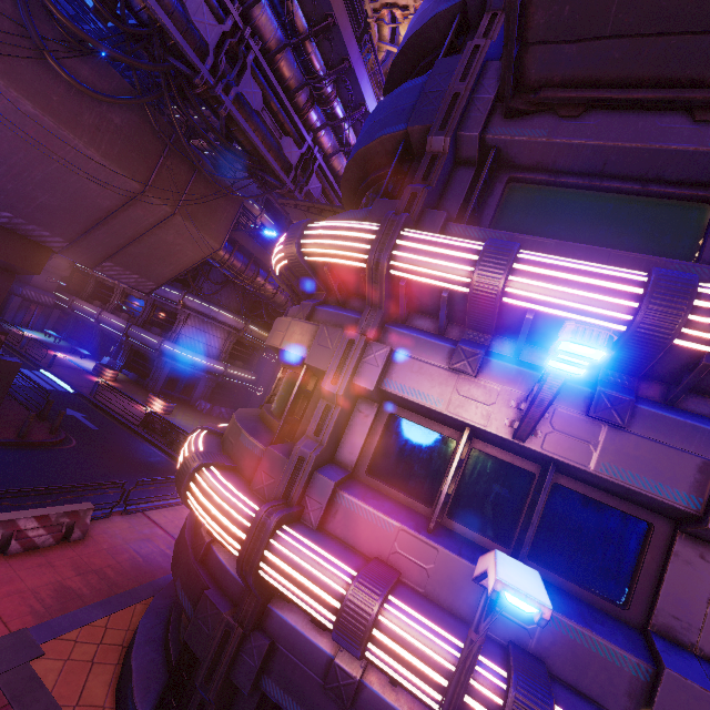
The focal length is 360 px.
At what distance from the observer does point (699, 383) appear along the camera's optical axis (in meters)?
4.24

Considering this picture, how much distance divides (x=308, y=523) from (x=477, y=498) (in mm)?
2598

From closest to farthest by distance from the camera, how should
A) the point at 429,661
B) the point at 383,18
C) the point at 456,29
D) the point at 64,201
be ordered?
the point at 429,661 → the point at 456,29 → the point at 64,201 → the point at 383,18

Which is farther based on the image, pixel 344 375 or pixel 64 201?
pixel 64 201

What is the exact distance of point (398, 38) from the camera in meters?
18.1

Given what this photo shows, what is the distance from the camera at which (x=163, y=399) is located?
87.0 feet

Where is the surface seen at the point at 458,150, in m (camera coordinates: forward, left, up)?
(6.43, -1.88, 3.71)

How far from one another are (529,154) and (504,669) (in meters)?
7.27

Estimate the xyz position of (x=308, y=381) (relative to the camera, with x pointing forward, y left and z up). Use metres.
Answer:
(6.80, 0.88, -0.50)

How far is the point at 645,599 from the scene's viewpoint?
14.3 feet

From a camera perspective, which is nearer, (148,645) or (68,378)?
(148,645)

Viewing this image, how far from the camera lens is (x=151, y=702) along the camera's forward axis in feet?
19.6

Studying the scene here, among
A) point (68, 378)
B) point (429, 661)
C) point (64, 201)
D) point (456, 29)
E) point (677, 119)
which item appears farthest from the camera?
point (68, 378)

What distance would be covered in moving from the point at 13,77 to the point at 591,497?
1680 centimetres

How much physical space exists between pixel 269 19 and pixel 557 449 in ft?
53.0

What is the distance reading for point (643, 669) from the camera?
384 cm

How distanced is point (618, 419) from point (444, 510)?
263 centimetres

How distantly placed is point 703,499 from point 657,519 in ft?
2.26

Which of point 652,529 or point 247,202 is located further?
point 247,202

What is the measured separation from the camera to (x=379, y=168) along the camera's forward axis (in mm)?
7863

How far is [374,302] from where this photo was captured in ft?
18.8

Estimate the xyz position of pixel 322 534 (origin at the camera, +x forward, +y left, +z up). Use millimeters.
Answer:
(5293, 488, -2671)

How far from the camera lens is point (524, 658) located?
13.2 ft
